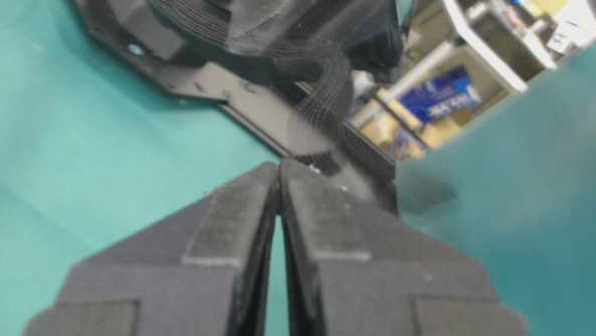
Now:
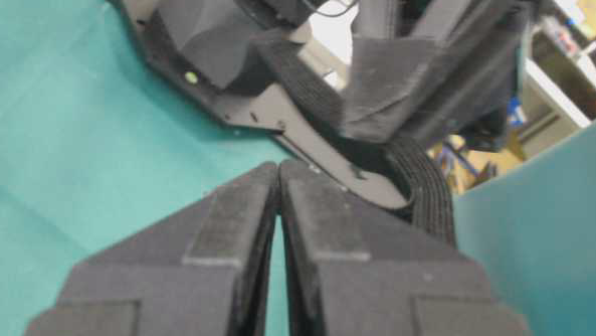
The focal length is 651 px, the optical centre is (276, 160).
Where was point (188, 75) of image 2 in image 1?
[132, 47]
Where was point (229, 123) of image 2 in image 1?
[173, 92]
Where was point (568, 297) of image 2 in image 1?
[501, 245]
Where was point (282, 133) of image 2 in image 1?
[227, 102]
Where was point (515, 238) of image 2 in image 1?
[454, 196]
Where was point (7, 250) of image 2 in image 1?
out of view
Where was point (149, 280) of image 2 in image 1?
on the gripper
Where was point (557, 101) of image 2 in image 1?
[503, 75]
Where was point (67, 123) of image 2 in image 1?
[13, 92]
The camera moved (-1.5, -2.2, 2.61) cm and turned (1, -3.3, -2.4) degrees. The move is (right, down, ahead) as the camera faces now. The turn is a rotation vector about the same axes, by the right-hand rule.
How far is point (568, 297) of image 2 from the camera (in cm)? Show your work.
Same point in image 1: (501, 245)
Lens distortion: small
With the camera's turn undone = (501, 245) rotated by (-1, 3.3, 2.4) degrees = (540, 269)
Shift in x = 540 − 568 = -28 px
Pixels from centre = 540 − 276 = 264 px
Depth = (focal length × move right − pixels from centre × move ahead) ÷ shift = (651 × (-1.5) − 264 × 2.61) ÷ (-28) = (-976.5 − 689.04) ÷ (-28) = -1665.54 ÷ (-28) = 59.5 cm
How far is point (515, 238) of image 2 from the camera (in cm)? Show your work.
Same point in image 1: (454, 196)
Lens distortion: small
With the camera's turn undone = (454, 196) rotated by (-1, 3.3, 2.4) degrees = (493, 217)
Shift in x = 493 − 515 = -22 px
Pixels from centre = 493 − 276 = 217 px
Depth = (focal length × move right − pixels from centre × move ahead) ÷ shift = (651 × (-1.5) − 217 × 2.61) ÷ (-22) = (-976.5 − 566.37) ÷ (-22) = -1542.87 ÷ (-22) = 70.1 cm
